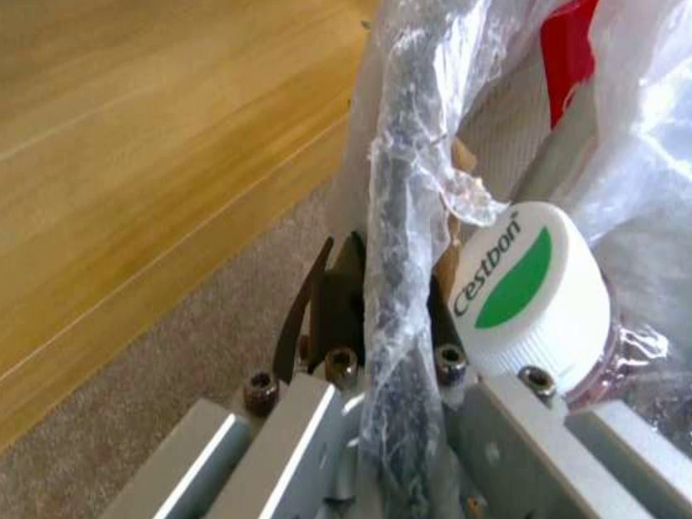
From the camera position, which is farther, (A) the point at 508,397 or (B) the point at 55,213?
(B) the point at 55,213

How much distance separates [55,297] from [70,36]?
0.192 meters

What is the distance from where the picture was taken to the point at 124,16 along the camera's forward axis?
1.230 ft

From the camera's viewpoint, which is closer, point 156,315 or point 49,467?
point 49,467

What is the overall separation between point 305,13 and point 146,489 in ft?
1.538

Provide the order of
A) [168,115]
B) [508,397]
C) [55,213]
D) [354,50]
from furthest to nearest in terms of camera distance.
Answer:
[354,50], [168,115], [55,213], [508,397]

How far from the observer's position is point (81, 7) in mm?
362

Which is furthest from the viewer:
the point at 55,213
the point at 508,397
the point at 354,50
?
the point at 354,50

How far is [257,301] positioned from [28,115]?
22.6 cm

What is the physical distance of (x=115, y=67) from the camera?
1.144ft

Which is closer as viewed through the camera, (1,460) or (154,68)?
(1,460)

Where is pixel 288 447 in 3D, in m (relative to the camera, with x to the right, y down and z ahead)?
(-0.011, 0.028, 0.077)

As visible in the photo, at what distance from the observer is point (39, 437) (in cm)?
30.4

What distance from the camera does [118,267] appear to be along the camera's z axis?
287 millimetres

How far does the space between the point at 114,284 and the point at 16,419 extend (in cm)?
10.7

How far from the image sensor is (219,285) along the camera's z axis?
0.402m

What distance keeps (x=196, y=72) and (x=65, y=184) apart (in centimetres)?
14.1

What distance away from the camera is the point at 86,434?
31.6 cm

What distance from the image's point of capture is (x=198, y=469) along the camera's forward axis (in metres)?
0.075

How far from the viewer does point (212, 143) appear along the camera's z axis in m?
0.354

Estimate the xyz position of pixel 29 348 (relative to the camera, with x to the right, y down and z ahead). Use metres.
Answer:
(-0.207, 0.043, 0.250)

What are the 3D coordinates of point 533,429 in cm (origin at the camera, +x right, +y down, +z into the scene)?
(3.6, 2.5, 7.8)

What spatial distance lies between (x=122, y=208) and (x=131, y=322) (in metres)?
0.075
